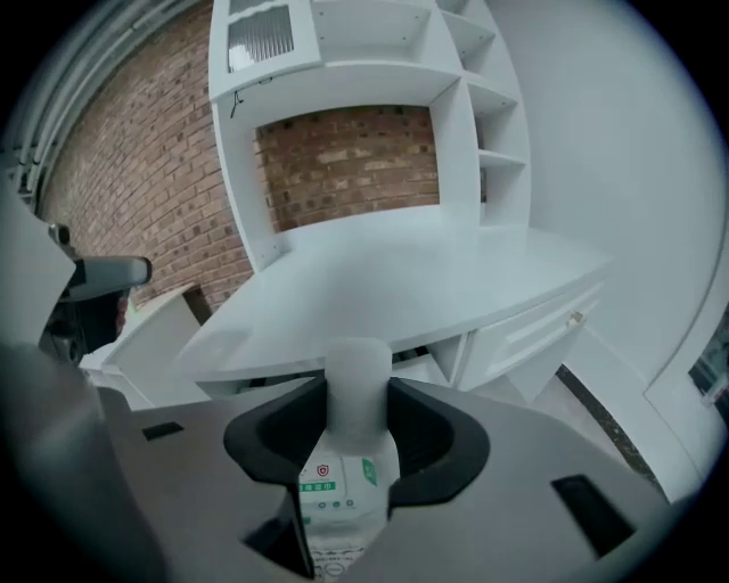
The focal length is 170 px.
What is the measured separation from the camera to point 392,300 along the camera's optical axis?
210 millimetres

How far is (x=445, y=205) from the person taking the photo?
1.948 feet

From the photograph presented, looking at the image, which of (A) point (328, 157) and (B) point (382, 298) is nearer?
(B) point (382, 298)

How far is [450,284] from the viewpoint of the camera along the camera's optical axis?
221 millimetres

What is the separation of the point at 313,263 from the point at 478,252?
37.6 cm

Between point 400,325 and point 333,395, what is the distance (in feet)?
0.320

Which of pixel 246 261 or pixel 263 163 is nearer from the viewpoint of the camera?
pixel 263 163

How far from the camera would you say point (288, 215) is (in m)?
0.648

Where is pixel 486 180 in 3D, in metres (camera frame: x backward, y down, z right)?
(-0.599, -0.509, 0.559)

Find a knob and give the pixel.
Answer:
(576, 319)

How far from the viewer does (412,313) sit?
181mm

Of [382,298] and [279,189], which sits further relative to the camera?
[279,189]

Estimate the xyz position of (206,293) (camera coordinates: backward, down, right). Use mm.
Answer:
(-726, 2, -829)

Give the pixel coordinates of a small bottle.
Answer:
(345,462)

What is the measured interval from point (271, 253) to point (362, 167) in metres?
0.485

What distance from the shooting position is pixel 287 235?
61.9 cm

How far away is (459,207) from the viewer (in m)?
0.523

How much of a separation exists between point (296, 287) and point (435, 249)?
0.299 meters

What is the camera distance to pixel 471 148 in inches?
14.67
